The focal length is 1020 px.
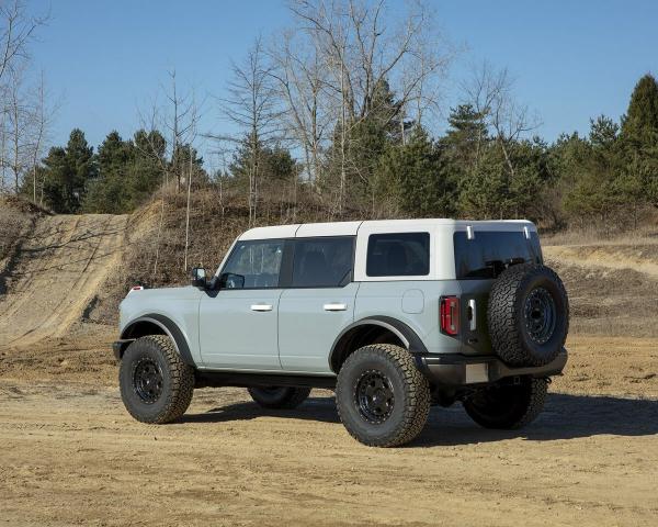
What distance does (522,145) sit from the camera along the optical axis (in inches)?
1998

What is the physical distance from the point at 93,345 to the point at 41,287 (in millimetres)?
10253

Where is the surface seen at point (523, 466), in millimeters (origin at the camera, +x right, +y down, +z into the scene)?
(1643, 1708, 8617)

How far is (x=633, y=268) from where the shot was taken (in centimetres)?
3372

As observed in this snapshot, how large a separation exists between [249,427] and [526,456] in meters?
3.27

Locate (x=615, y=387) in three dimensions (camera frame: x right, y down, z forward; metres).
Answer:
(4.04, 1.74, 14.38)

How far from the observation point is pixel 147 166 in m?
47.1

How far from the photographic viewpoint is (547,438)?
33.4 ft

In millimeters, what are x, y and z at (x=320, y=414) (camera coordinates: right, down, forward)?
(-98, 1800, 12188)

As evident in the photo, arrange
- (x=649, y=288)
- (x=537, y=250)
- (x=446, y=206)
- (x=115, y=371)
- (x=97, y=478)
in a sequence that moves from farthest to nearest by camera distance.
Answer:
(x=446, y=206), (x=649, y=288), (x=115, y=371), (x=537, y=250), (x=97, y=478)

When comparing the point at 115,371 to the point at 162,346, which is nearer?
the point at 162,346

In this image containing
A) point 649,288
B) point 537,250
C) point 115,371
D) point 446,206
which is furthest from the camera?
point 446,206

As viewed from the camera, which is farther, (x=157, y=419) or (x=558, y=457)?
(x=157, y=419)

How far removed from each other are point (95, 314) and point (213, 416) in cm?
1648

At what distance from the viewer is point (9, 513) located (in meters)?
6.90

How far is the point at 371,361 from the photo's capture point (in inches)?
372

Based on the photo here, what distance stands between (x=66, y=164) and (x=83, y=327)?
34.9 metres

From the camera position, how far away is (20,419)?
11.5 metres

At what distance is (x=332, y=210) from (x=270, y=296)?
29.6 meters

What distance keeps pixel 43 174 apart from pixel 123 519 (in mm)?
52296

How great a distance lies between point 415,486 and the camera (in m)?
7.74

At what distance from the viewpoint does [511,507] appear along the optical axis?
6.98 meters

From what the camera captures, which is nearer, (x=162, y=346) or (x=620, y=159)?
(x=162, y=346)
